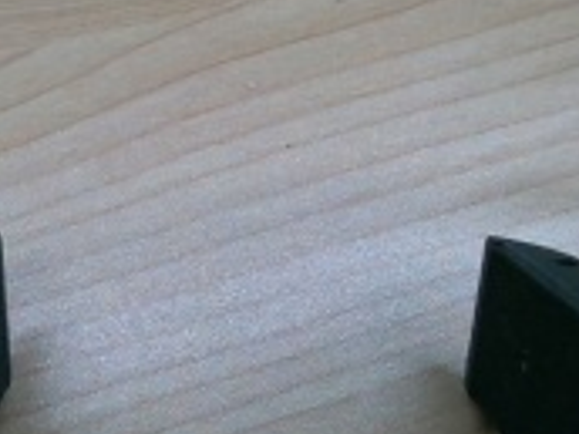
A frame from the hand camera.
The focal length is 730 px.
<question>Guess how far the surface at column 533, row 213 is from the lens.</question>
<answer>5.2 in.</answer>
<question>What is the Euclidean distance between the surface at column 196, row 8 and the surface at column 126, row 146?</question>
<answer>1.4 in.</answer>
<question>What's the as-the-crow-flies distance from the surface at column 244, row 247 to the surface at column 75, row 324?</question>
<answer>1.2 in.</answer>
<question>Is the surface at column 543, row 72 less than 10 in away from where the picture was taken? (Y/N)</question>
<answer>Y.</answer>
